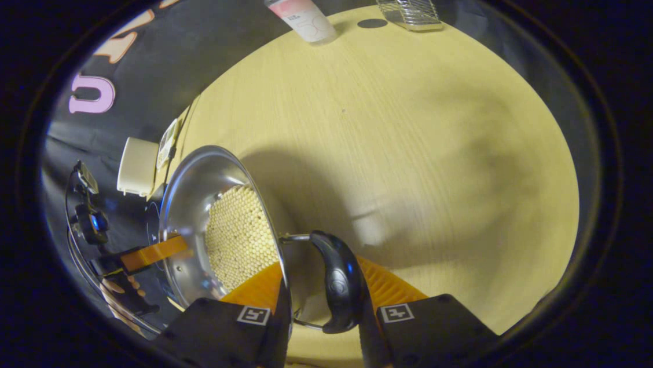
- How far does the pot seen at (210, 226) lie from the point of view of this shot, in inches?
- 9.5 inches
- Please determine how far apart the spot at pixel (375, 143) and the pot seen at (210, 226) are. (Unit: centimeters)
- 26.6 centimeters
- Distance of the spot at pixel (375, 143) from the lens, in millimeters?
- 171 millimeters
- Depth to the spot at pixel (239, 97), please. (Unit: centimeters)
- 29.0 centimeters
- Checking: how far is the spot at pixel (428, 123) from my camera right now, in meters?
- 0.152 meters
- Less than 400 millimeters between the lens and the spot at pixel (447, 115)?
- yep
